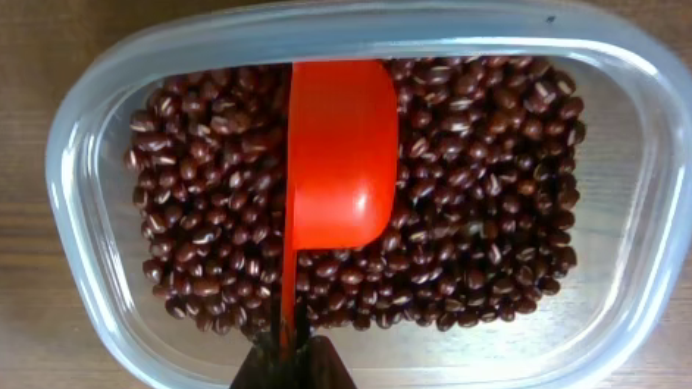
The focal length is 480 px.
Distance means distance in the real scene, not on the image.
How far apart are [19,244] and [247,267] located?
0.130m

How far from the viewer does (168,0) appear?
0.529 ft

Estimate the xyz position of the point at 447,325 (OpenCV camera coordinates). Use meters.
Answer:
(0.033, 0.043, 0.162)

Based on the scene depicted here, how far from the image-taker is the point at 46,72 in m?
0.171

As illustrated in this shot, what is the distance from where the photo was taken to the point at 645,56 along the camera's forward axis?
106mm

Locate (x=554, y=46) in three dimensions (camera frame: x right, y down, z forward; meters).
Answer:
(0.044, -0.031, 0.103)

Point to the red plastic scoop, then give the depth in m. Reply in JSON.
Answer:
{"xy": [340, 154], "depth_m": 0.119}

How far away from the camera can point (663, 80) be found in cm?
10.8

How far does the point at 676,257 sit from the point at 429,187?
64 mm

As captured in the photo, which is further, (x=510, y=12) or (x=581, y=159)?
(x=581, y=159)

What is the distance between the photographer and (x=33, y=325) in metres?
0.230

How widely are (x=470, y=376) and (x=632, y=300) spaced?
129mm

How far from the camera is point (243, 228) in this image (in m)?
0.149

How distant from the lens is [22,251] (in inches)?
8.21

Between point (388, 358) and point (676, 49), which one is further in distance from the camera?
point (388, 358)

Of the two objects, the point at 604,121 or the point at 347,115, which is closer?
the point at 347,115

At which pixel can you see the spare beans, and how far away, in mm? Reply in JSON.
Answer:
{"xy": [481, 185], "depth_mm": 150}

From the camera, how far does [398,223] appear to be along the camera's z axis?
5.89 inches

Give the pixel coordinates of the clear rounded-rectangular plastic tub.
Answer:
[666, 141]

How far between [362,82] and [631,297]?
0.306 ft
